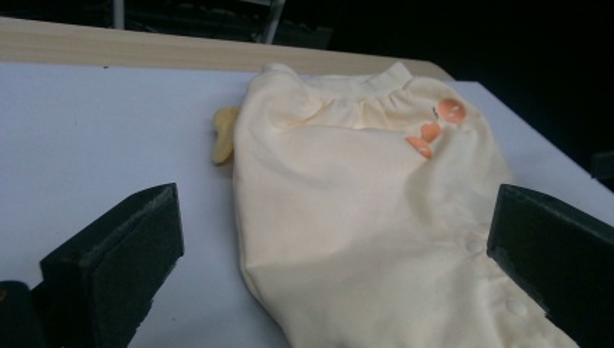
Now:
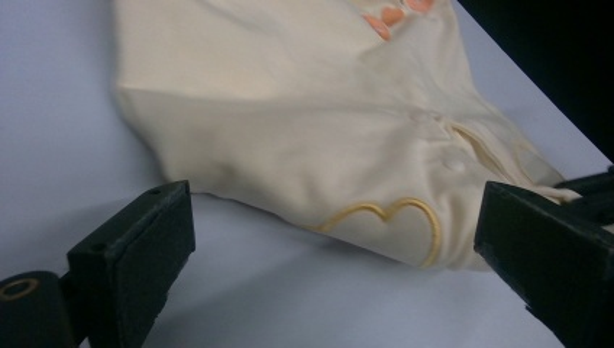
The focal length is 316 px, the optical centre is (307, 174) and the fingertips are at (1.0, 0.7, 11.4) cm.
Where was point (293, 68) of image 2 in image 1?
[359, 211]
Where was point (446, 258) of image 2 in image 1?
out of view
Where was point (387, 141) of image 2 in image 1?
[453, 286]
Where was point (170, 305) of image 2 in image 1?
out of view
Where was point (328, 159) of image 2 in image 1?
[413, 323]
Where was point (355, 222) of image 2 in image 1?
out of view
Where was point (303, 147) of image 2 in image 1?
[392, 315]
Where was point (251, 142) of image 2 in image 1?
[349, 313]
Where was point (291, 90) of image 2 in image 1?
[361, 234]
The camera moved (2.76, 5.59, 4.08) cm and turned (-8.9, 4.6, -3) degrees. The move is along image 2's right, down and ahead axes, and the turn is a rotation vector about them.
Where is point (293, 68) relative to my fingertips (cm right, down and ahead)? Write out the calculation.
In image 1: (359, 211)
Lens distortion: small
With the camera's turn undone = (359, 211) rotated by (8.9, -4.6, 3) degrees = (332, 164)
Parallax in y = 164 - 68 = 96 px
Pixels from centre = 164 - 174 = -10 px
Depth = (focal length × move down - pixels from centre × move ahead) / parallax = (316 × 5.59 - (-10) × 4.08) / 96 = (1766.44 - (-40.8)) / 96 = 1807.24 / 96 = 18.8 cm
Right of the camera = (x - centre x) × depth / focal length = (293 - 307) × 18.8 / 316 = -0.8 cm
Down from the camera = (y - centre y) × depth / focal length = (68 - 174) × 18.8 / 316 = -6.3 cm
Offset = (right, down, depth) - fingertips = (-0.8, -6.3, 18.8) - (1.0, 0.7, 11.4) = (-1.8, -7.0, 7.4) cm
Between the fingers? no
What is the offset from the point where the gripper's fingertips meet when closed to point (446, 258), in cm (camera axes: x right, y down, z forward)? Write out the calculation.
In image 1: out of view, so can't triangulate
Estimated depth ≈ 13.4 cm
Right of the camera = (x - centre x) × depth / focal length = (446 - 307) × 13.4 / 316 = 5.9 cm
Down from the camera = (y - centre y) × depth / focal length = (258 - 174) × 13.4 / 316 = 3.6 cm
Offset = (right, down, depth) - fingertips = (5.9, 3.6, 13.4) - (1.0, 0.7, 11.4) = (4.9, 2.9, 2.0) cm
Between the fingers? no
